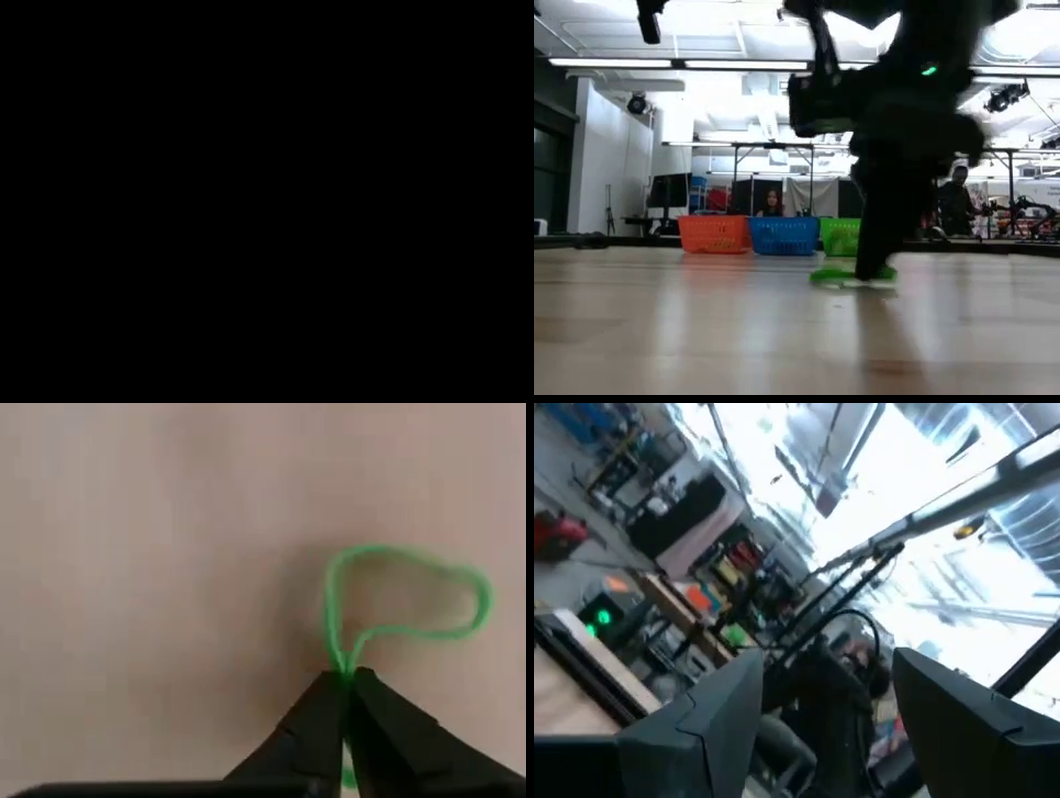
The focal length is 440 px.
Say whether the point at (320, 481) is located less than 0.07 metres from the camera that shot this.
no
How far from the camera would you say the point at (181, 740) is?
Approximately 0.12 metres.
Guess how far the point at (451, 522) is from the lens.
Roughly 0.11 metres from the viewpoint.
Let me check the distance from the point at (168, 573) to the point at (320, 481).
I'd say 0.05 metres.
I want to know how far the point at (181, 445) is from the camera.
The camera is 0.12 metres from the point at (181, 445).
